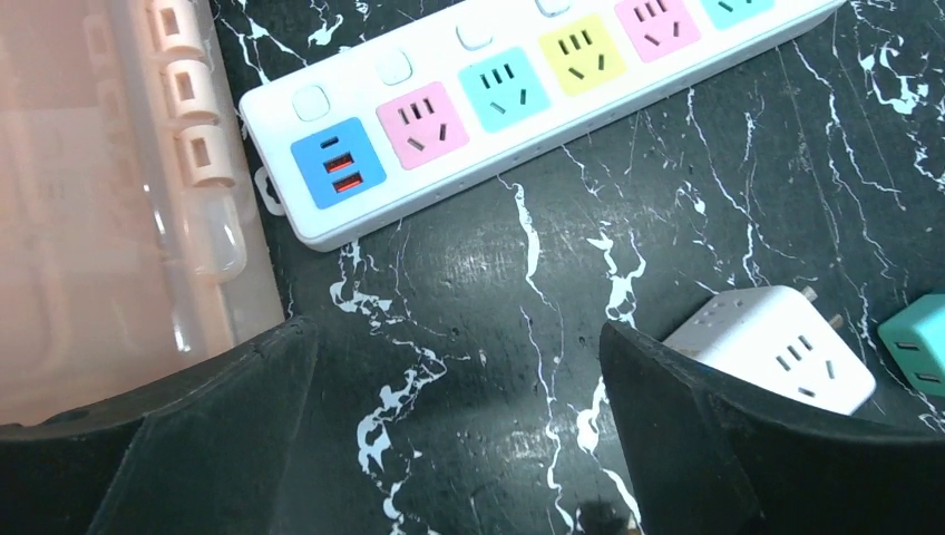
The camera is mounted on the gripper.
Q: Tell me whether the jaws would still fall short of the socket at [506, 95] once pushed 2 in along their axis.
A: Yes.
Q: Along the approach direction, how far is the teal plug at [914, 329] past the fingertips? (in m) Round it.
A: 0.04 m.
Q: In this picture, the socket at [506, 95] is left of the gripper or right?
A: Right.
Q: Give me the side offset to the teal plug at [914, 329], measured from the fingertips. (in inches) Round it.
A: Right 9 in.
